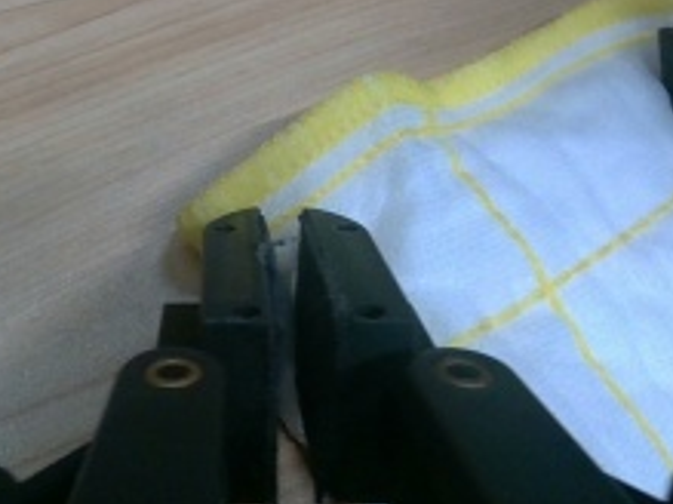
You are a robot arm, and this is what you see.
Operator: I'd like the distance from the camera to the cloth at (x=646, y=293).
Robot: Approximately 11.1 centimetres
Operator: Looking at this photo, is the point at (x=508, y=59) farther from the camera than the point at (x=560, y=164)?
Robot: Yes
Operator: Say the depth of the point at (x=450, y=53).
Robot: Approximately 15.6 centimetres
